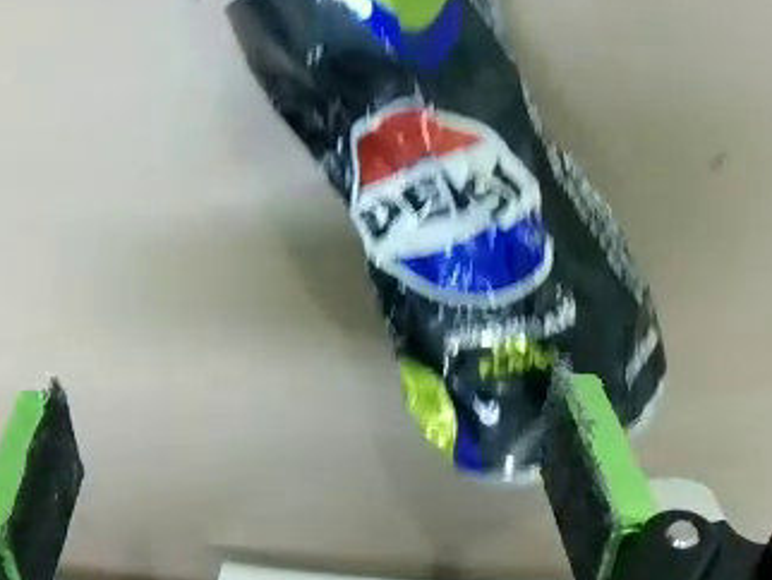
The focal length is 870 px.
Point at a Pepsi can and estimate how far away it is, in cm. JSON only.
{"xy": [363, 3], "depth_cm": 16.0}
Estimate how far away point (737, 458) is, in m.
0.223
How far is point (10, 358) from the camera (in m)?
0.250
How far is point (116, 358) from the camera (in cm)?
24.4
